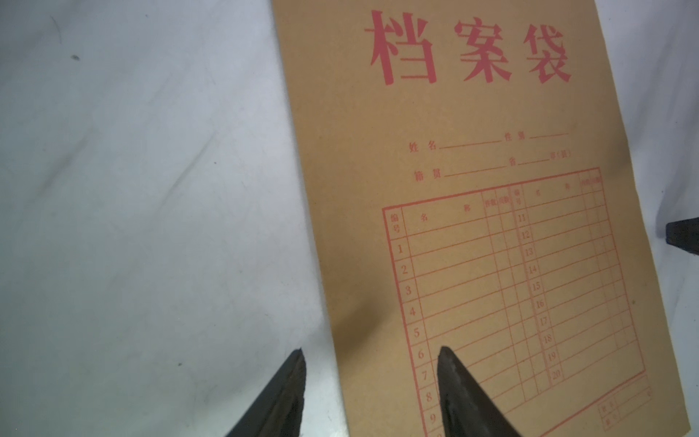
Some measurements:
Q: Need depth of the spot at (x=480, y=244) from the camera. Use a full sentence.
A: The camera sees the spot at (x=480, y=244) at a depth of 135 millimetres.
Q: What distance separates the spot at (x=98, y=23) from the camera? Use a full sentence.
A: From the viewpoint of this photo, the spot at (x=98, y=23) is 92 millimetres away.
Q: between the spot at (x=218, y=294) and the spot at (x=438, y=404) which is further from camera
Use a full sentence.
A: From the camera's viewpoint, the farther of the spot at (x=218, y=294) and the spot at (x=438, y=404) is the spot at (x=438, y=404).
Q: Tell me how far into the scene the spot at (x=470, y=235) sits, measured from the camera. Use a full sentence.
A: The scene depth at the spot at (x=470, y=235) is 134 millimetres.
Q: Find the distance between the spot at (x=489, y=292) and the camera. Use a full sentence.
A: The distance between the lens and the spot at (x=489, y=292) is 135 millimetres.
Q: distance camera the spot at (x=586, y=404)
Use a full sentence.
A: The distance from the camera to the spot at (x=586, y=404) is 153 millimetres.
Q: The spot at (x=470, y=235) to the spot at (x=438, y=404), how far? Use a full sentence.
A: Measured point to point, the spot at (x=470, y=235) and the spot at (x=438, y=404) are 81 millimetres apart.
